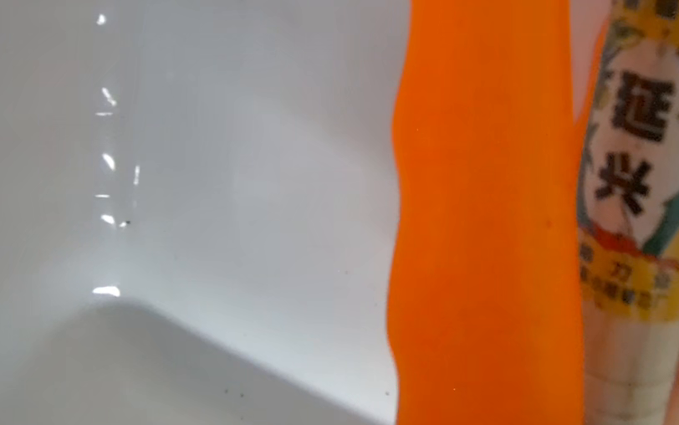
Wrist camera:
From the lens, the tray floor located at x=251, y=94 is about 14.0 centimeters away.
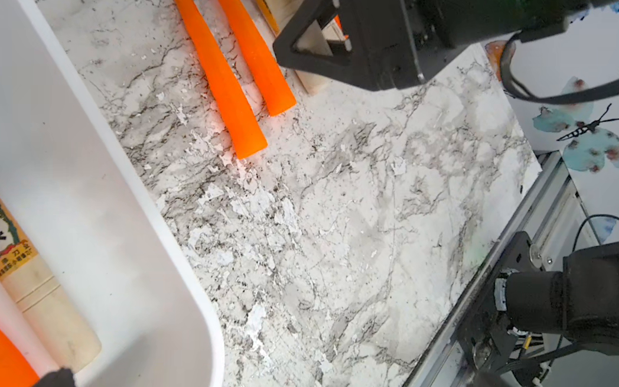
From the lens, the labelled sickle located at x=10, y=243 is about 20.3 centimeters away.
